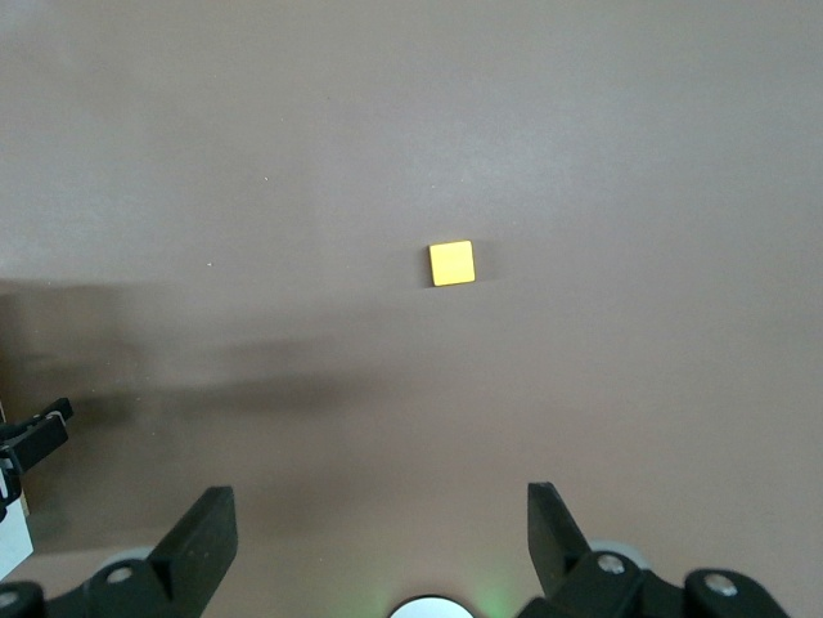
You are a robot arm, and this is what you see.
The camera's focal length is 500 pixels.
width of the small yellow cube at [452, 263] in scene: 5.4 cm
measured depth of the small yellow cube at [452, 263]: 63.2 cm
